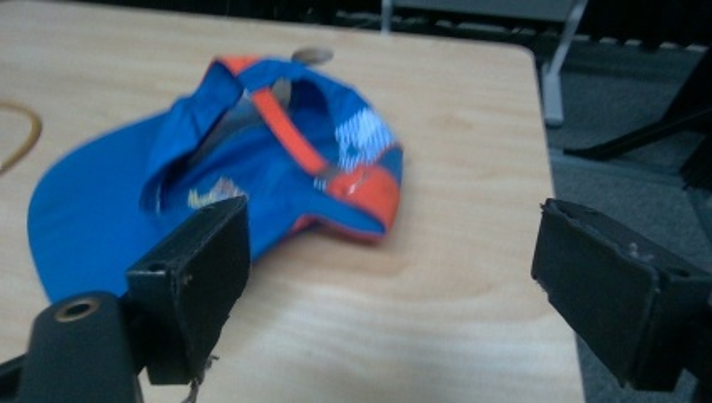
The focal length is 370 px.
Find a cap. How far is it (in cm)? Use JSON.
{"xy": [227, 168], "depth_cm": 27.2}
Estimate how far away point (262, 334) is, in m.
0.196
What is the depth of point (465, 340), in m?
0.193
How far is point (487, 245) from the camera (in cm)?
23.4
